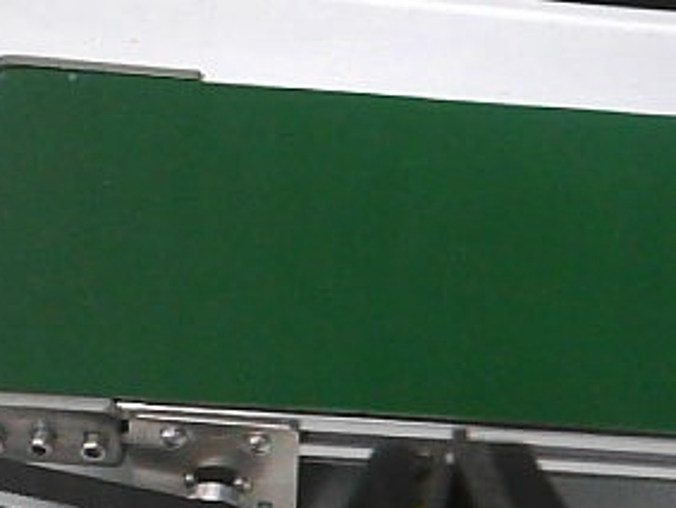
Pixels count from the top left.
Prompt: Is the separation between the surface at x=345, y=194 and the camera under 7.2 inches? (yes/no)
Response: No

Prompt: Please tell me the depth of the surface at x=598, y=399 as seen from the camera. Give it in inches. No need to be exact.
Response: The depth is 13 inches.

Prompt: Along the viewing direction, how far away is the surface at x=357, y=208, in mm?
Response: Close to 396 millimetres.

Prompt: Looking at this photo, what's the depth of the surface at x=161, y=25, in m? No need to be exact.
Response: I'd say 0.58 metres.

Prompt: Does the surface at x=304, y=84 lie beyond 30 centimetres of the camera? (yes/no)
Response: Yes

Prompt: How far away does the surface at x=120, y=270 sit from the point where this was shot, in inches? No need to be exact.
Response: I'd say 15 inches.

